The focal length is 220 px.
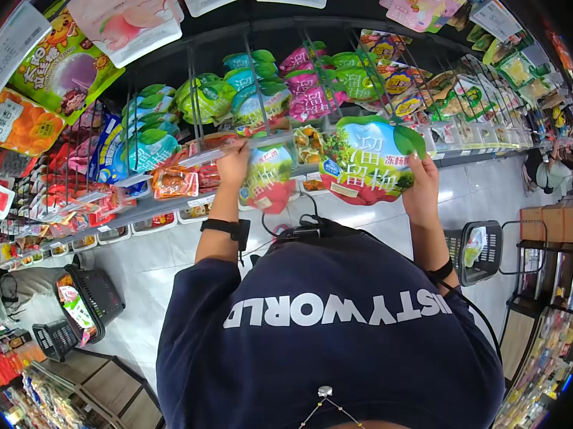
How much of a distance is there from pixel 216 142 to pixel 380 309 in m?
0.709

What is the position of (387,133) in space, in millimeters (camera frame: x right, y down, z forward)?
(140, -110, 266)

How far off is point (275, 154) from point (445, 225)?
1868 millimetres

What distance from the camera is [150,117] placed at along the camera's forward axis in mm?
431

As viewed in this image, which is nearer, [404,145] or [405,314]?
[405,314]

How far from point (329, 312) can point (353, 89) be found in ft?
1.853

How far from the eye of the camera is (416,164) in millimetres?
274

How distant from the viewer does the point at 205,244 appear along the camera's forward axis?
1.232ft

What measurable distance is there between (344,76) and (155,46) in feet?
1.466

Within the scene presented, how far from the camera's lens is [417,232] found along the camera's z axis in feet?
1.026

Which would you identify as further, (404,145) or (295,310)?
(404,145)

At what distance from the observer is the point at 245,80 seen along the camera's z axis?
1.463 ft

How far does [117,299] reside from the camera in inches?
50.39

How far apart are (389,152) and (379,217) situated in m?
1.483

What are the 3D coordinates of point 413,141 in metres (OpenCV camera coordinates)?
(0.180, -0.102, 0.259)

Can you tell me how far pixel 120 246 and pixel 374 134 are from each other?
185.0 centimetres

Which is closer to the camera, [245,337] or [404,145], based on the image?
[245,337]

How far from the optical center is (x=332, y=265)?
23.6cm

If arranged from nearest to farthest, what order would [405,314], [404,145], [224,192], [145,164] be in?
[405,314] → [404,145] → [224,192] → [145,164]

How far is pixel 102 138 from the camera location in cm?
39.3

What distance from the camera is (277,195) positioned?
1.596 feet

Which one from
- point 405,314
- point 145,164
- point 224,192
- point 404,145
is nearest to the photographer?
point 405,314

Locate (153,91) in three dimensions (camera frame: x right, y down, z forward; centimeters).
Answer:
(-34.4, -32.6, 43.1)
